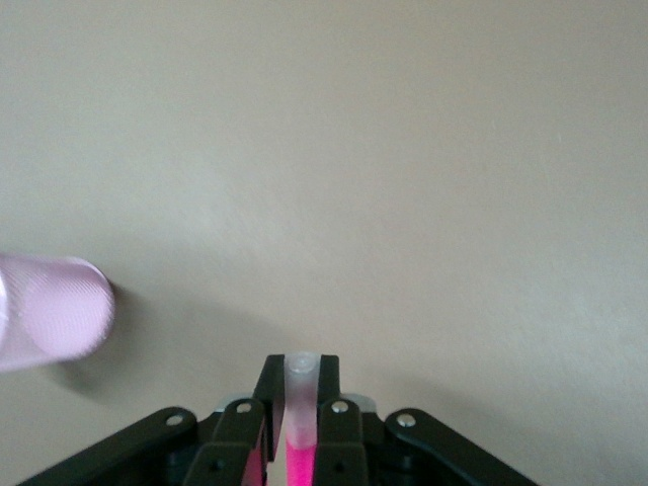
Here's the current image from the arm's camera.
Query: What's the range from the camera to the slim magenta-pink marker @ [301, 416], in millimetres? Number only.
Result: 149
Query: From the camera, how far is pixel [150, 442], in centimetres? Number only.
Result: 10.1
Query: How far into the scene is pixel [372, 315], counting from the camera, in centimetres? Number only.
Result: 28.8
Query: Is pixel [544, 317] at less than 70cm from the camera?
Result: yes
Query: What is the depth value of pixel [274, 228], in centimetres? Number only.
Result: 30.7
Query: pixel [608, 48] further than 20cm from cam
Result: yes
